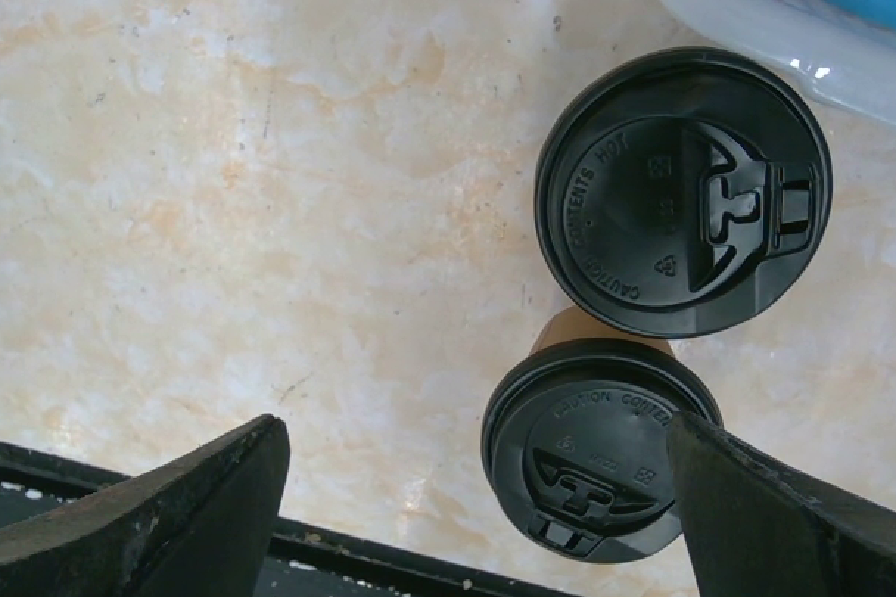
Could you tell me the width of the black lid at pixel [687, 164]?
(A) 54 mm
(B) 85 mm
B
